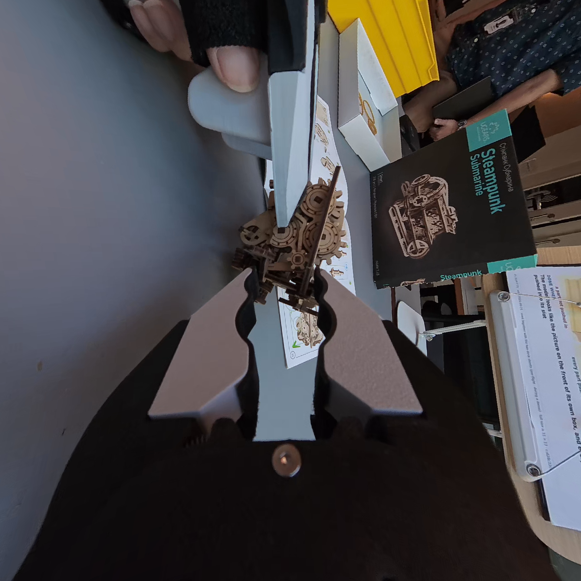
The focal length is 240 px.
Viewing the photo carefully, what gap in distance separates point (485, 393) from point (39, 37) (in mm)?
1444

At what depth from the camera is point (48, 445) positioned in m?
0.095

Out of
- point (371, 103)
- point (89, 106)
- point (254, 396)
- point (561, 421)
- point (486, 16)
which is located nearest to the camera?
point (254, 396)

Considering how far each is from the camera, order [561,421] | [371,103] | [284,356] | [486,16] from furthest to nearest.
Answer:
[486,16] → [371,103] → [561,421] → [284,356]

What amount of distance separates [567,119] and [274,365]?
659.4cm

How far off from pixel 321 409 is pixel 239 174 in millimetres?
209

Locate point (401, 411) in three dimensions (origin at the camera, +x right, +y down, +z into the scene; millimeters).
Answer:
(29, 31, 63)

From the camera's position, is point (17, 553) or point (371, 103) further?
point (371, 103)

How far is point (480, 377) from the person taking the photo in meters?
1.075

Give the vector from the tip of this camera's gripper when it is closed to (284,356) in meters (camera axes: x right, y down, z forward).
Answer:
(-0.003, 0.068, 0.047)

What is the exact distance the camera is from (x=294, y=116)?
0.104m

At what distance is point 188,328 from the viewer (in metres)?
0.090

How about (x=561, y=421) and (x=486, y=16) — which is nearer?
(x=561, y=421)

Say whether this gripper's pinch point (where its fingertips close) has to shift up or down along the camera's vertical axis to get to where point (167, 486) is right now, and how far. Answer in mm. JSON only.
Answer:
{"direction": "down", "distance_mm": 51}

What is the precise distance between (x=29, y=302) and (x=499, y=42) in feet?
5.442

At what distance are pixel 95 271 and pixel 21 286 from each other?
24 mm

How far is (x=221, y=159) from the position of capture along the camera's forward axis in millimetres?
177

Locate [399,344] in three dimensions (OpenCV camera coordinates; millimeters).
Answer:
(37, 18, 83)

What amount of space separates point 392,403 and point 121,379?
4.72 inches

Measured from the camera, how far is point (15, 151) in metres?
0.099

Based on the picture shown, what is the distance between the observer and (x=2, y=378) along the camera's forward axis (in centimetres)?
8.9

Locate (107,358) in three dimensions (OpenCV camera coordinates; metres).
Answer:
(-0.085, 0.031, 0.113)

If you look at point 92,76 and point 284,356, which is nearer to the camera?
point 92,76

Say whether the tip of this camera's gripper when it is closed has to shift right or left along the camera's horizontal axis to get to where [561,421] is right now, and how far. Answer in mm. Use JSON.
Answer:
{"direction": "right", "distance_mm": 299}

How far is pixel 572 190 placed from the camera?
11.391ft

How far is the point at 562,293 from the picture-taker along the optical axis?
0.304 meters

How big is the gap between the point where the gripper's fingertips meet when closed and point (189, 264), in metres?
0.060
